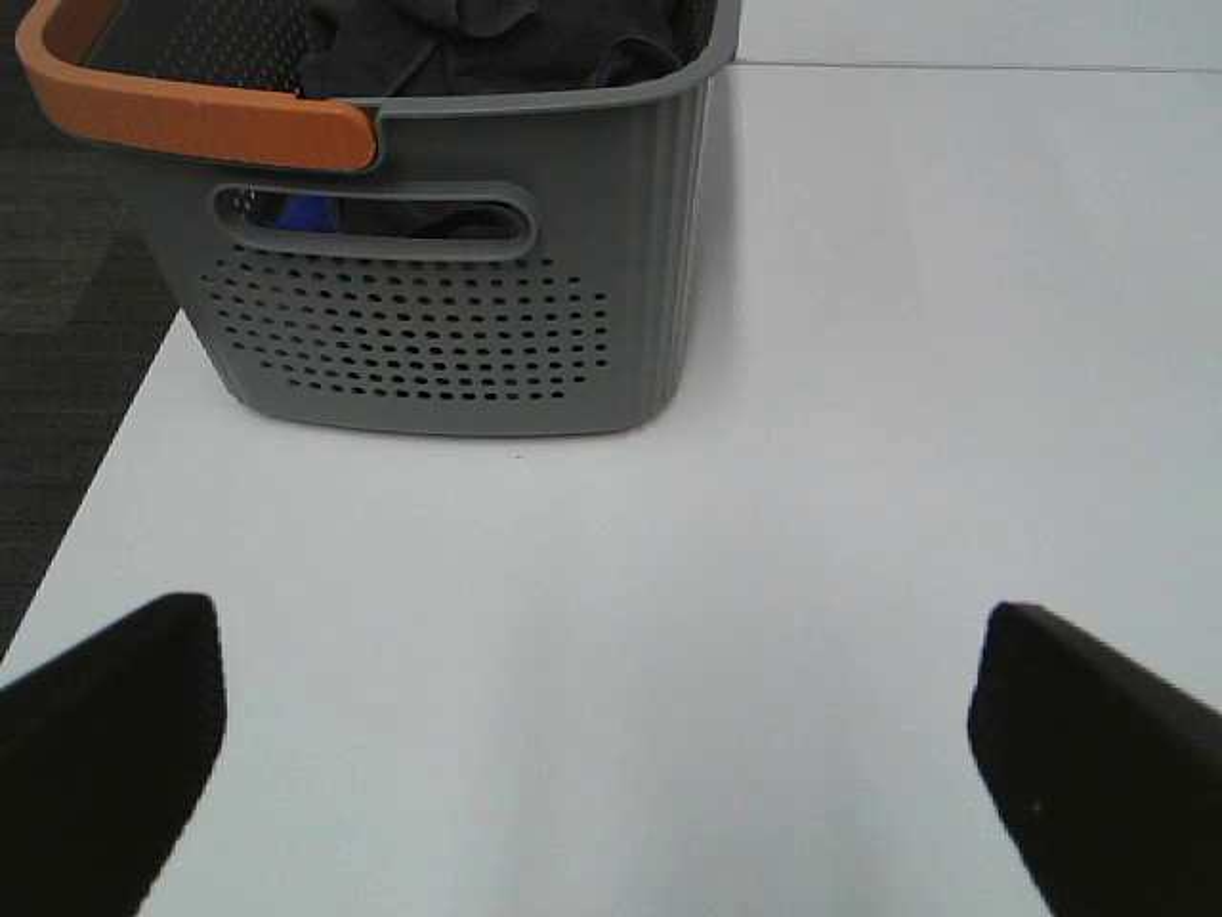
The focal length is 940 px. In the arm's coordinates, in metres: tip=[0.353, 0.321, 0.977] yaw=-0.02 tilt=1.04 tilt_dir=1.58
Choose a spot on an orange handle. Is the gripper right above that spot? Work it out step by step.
Orange handle: pixel (193, 121)
Where the gripper would land: below the picture
Offset right in the picture ≈ -0.142 m
Offset up in the picture ≈ 0.229 m
Picture right, in the arm's axes = (cos(yaw), sin(yaw)) = (cos(-0.02), sin(-0.02)) = (1.000, -0.020)
Picture up, in the arm's axes = (-sin(yaw), cos(yaw)) = (0.020, 1.000)
Move = offset right * picture right + offset up * picture up = -0.142 * (1.000, -0.020) + 0.229 * (0.020, 1.000) = (-0.137, 0.232) m
Target = tip + move = (0.353, 0.321) + (-0.137, 0.232) = (0.216, 0.553) m
Distance to move = sqrt((-0.137)^2 + 0.232^2) = 0.269 m
Lined up (within 0.02 m)? 0.269 >= 0.02, so no
